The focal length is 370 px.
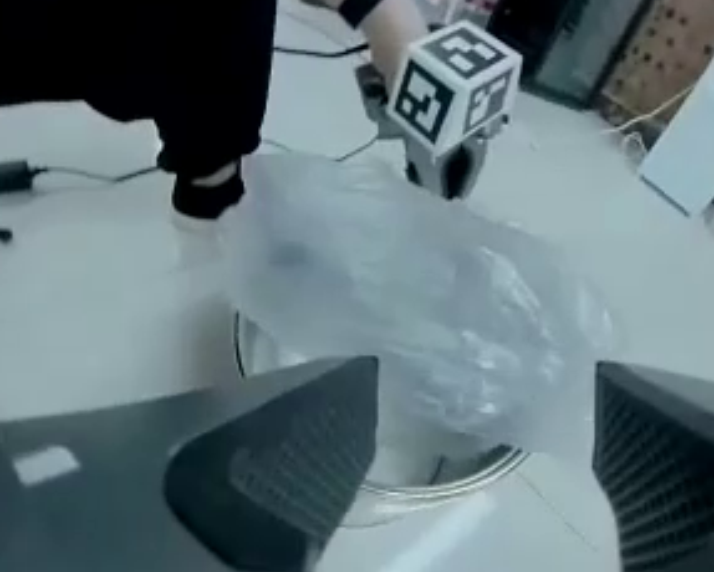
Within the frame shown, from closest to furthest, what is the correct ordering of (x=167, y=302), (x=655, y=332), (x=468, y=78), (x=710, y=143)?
(x=468, y=78) < (x=167, y=302) < (x=655, y=332) < (x=710, y=143)

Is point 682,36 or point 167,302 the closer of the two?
point 167,302

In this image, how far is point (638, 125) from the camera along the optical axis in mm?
1289

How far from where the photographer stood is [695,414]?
0.055 m

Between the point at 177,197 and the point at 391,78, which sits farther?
the point at 177,197

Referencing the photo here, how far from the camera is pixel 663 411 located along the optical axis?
62 mm

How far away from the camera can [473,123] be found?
26.2 cm

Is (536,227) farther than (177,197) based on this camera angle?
Yes

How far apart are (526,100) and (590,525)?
1.488 m

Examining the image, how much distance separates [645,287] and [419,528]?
2.493 feet

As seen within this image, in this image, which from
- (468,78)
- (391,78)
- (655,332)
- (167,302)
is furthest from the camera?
(655,332)

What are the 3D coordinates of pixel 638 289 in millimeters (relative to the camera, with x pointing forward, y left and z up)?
(755, -666, -45)

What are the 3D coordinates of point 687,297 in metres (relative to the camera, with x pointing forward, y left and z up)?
(0.765, -0.859, -0.085)

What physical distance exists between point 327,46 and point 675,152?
4.511ft

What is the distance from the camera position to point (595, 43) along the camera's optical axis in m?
1.182

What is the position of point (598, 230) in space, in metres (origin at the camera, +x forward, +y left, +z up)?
(0.871, -0.645, 0.127)

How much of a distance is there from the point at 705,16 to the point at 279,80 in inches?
68.55

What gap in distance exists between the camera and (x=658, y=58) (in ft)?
3.602

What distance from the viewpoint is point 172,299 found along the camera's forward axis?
595 mm

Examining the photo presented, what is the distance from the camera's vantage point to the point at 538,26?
123.6 cm

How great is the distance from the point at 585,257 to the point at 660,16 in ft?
4.430

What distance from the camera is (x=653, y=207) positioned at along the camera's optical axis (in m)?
1.004

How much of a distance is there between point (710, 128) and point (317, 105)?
1315 millimetres
